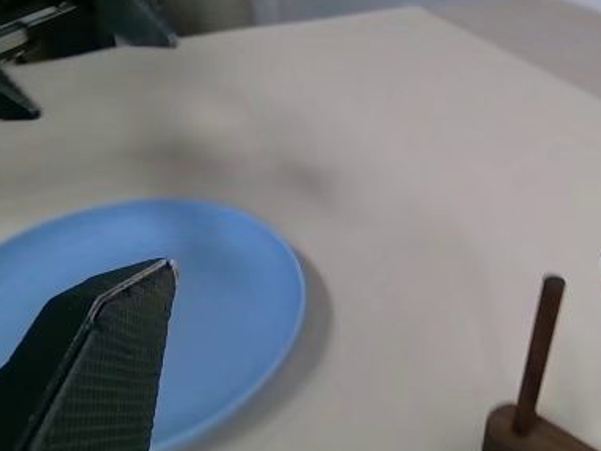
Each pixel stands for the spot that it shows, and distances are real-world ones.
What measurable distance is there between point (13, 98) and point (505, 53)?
58.3cm

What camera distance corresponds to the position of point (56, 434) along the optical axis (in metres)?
0.063

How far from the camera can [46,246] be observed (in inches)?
14.40

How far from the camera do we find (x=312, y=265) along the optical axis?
0.376 m

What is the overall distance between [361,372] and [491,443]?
0.238 ft

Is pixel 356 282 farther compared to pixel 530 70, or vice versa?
pixel 530 70

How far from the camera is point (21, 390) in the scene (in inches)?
2.53

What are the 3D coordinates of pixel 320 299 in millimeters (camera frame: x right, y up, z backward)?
(11, -41, -348)

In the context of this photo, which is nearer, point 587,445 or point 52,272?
point 587,445

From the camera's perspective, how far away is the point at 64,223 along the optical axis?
1.222 ft

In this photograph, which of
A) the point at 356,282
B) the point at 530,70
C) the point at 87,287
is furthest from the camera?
the point at 530,70

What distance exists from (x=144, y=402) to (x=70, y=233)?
0.307 m

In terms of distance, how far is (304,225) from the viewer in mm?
410

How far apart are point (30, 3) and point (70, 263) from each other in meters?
0.146

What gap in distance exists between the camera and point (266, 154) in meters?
0.494

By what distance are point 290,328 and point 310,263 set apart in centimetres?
8.4

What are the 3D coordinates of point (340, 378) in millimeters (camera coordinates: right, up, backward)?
(19, -72, -293)

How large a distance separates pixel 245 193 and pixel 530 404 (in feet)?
0.863

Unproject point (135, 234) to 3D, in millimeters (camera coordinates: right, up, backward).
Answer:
(-98, -6, -378)

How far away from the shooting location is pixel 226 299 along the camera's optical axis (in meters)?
0.333

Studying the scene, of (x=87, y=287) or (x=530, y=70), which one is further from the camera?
(x=530, y=70)

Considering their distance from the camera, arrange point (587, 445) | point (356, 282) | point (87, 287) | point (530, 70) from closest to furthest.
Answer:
1. point (87, 287)
2. point (587, 445)
3. point (356, 282)
4. point (530, 70)

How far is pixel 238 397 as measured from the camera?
0.264 m
